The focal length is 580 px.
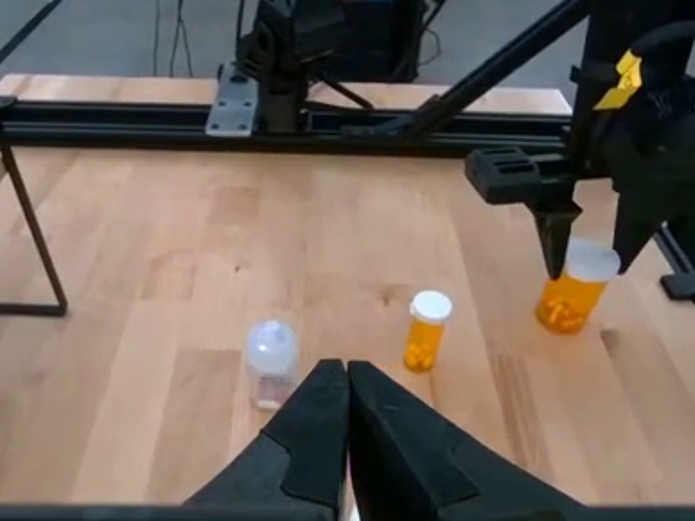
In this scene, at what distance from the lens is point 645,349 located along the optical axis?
46.3 cm

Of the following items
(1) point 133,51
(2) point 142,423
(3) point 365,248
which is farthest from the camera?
(1) point 133,51

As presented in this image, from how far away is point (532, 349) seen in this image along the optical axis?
17.93 inches

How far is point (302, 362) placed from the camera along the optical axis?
427mm

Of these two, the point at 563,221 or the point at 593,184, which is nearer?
the point at 563,221

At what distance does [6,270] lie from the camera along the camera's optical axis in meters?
0.475

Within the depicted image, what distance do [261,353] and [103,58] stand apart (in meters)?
2.792

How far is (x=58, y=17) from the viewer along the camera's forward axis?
9.993 ft

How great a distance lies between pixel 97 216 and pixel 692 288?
52.9 centimetres

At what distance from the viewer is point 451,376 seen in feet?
1.407

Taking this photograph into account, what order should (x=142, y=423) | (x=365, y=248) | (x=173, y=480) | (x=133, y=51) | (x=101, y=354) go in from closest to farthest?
(x=173, y=480), (x=142, y=423), (x=101, y=354), (x=365, y=248), (x=133, y=51)

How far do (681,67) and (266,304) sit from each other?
0.315 metres

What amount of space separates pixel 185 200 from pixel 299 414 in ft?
1.694

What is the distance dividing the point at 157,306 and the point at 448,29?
9.998 ft

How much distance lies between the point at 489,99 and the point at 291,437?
2.441 ft

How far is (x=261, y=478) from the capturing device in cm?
6.2

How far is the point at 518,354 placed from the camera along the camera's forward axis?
44.9 centimetres

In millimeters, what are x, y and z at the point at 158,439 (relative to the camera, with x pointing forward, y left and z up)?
(368, 125, -118)

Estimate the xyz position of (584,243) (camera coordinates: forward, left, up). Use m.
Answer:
(0.451, -0.174, 0.012)

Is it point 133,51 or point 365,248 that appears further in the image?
point 133,51

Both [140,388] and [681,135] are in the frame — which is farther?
[140,388]

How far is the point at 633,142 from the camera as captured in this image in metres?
0.358

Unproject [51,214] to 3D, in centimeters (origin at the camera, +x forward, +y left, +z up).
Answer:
(53.5, 28.5, 4.4)
